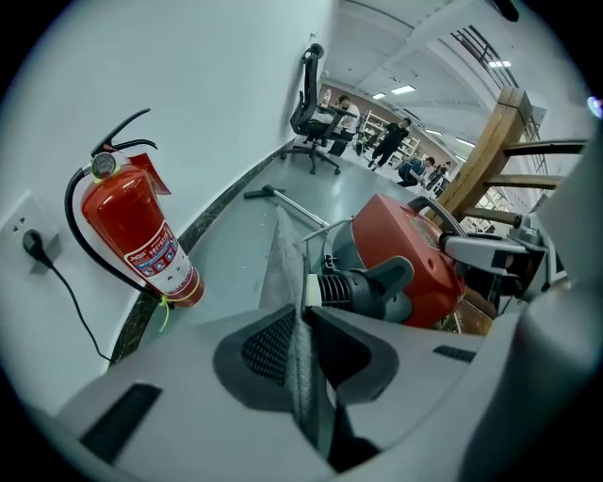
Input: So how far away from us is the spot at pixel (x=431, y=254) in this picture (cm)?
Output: 12.4 cm
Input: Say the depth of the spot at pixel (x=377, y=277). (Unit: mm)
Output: 129 mm
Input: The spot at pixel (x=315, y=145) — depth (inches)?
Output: 54.4 in
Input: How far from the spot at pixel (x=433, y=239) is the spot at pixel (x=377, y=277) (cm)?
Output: 13.0 cm
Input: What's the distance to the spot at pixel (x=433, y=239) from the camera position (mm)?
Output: 164 mm
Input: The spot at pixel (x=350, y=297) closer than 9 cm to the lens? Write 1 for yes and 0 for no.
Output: 0
